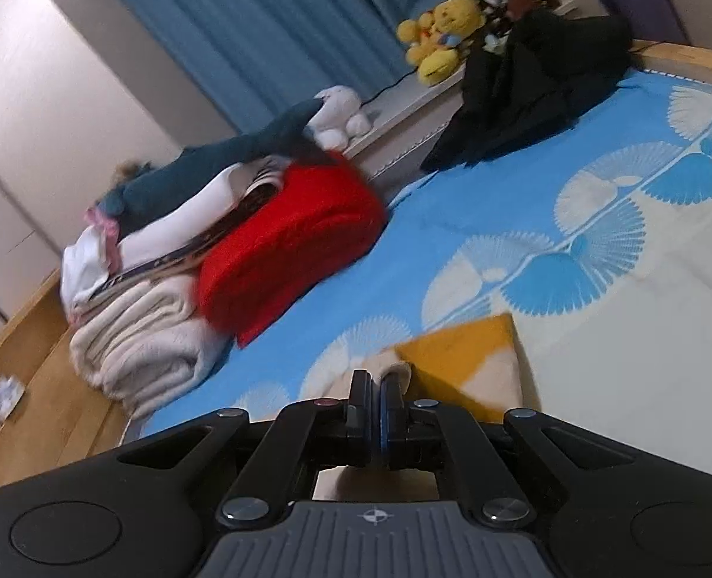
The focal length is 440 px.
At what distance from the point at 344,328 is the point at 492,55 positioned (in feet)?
2.979

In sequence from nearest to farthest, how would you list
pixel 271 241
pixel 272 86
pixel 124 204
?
pixel 271 241 < pixel 124 204 < pixel 272 86

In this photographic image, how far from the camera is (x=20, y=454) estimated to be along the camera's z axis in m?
0.999

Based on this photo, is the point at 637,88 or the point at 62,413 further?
the point at 62,413

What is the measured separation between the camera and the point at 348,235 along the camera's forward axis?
1114mm

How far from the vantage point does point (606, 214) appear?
1.994ft

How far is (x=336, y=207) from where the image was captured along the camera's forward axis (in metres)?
1.092

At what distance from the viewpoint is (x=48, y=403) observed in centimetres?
119.5

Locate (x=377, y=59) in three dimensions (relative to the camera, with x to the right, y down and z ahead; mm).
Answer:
(93, -1092, 1907)

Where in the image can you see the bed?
(676, 330)

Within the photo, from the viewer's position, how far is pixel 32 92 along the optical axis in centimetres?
130.7

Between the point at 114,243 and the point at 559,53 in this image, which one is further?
the point at 114,243

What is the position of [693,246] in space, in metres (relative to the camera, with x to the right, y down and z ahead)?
(0.431, -0.052, 0.444)

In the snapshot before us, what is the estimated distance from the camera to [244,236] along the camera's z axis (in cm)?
114.9

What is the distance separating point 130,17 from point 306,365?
75.67 inches

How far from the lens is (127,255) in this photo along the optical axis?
1.271m

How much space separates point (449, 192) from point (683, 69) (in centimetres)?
64.2

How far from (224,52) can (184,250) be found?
123.9 centimetres
